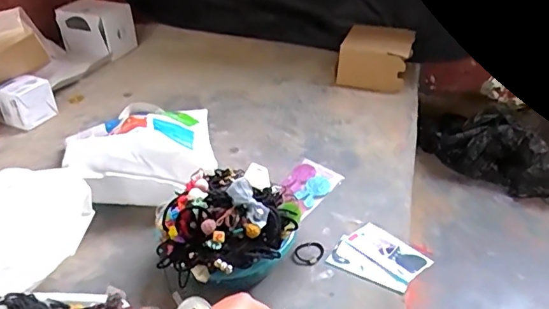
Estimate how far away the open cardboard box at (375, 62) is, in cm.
136.9
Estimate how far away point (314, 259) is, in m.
0.821
